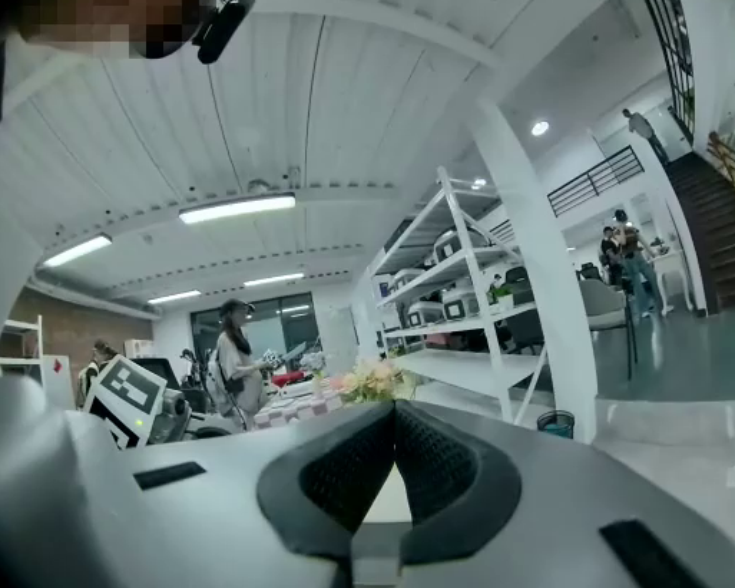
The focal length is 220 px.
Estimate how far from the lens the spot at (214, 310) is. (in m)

5.453

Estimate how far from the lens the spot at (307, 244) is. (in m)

3.961

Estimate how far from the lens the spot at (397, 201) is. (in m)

2.765

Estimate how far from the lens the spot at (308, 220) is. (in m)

3.153

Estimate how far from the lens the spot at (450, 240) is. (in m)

1.439

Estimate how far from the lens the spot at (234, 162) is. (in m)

1.780

